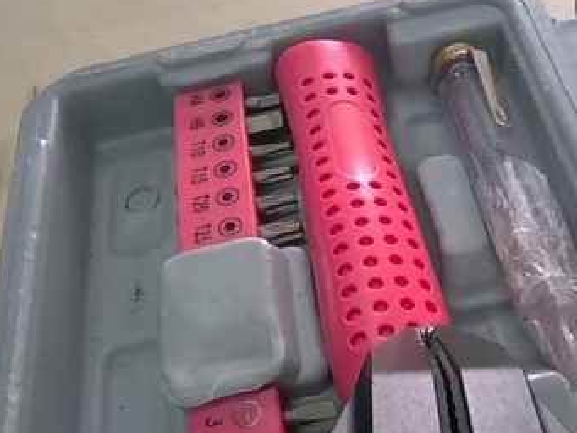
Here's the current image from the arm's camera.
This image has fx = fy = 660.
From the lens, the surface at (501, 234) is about 0.123m away.
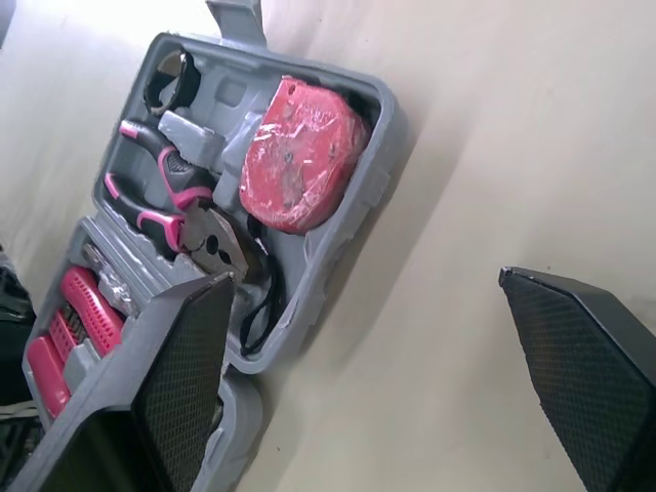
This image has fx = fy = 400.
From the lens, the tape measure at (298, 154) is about 0.153m away.
